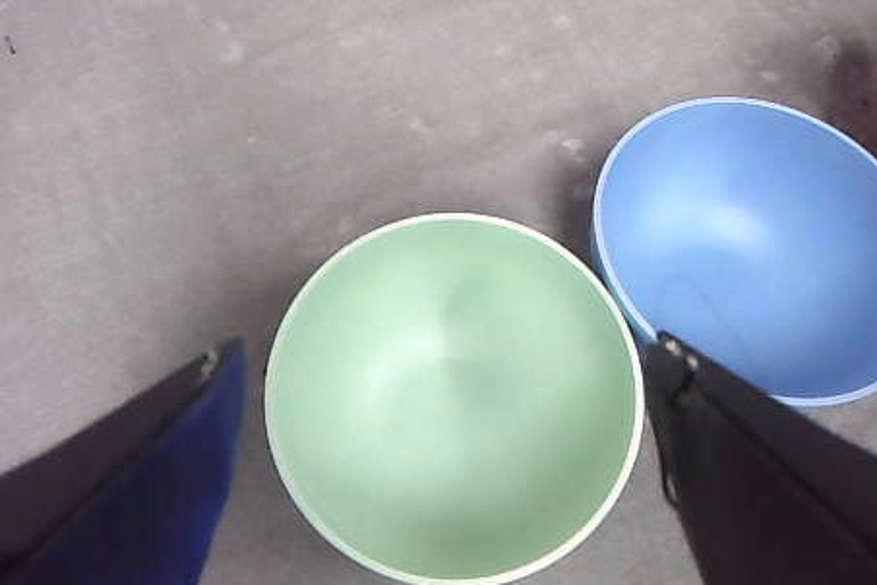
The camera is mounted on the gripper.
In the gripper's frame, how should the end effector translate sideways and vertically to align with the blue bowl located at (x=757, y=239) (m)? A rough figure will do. 0.16 m right, 0.11 m down
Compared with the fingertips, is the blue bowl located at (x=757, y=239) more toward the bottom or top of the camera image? top
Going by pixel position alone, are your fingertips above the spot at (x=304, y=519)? yes
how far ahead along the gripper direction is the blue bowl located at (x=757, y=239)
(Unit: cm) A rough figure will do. 31 cm
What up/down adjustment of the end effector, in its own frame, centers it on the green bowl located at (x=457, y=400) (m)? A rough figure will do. 0.17 m down
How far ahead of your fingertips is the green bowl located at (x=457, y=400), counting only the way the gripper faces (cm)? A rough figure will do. 25 cm
